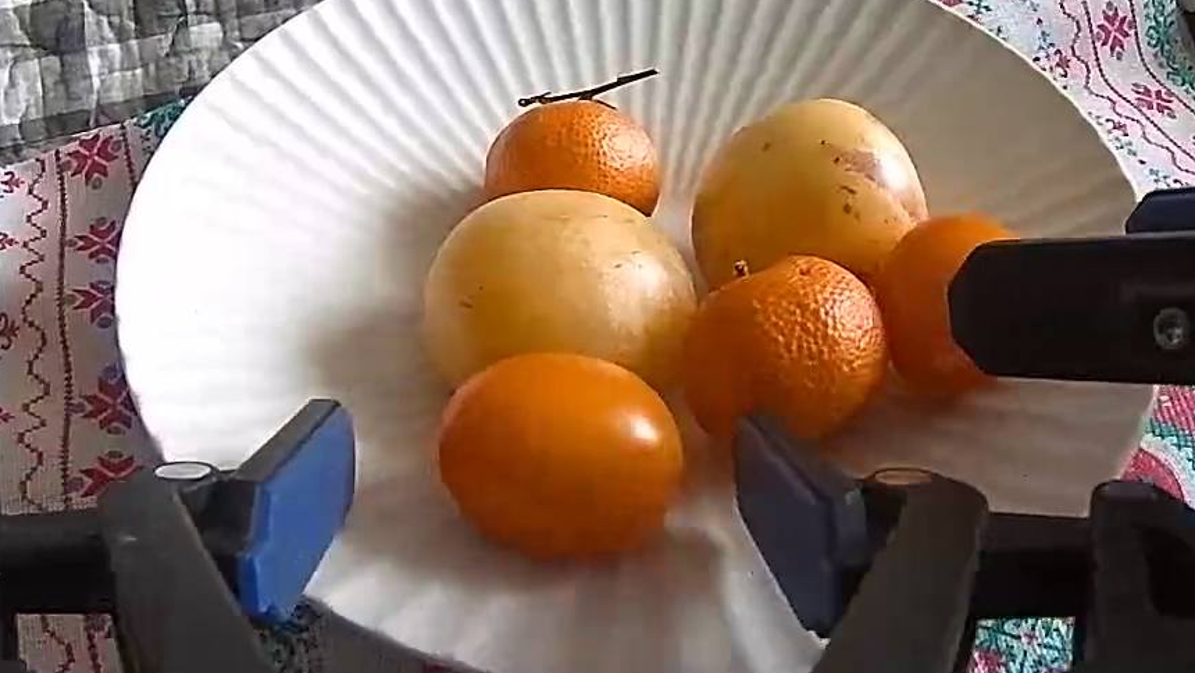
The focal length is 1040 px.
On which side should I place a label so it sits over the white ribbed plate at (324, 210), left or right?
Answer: left
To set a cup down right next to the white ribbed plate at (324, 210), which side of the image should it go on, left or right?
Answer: left
